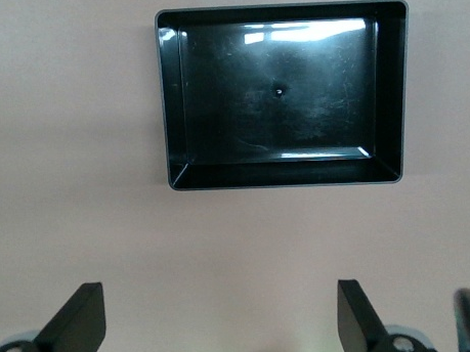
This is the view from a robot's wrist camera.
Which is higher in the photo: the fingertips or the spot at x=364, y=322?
the fingertips

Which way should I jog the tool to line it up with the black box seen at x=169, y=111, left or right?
left

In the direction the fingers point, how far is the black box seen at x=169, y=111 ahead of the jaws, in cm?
around 41.9 centimetres

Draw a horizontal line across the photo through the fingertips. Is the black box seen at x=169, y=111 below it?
no

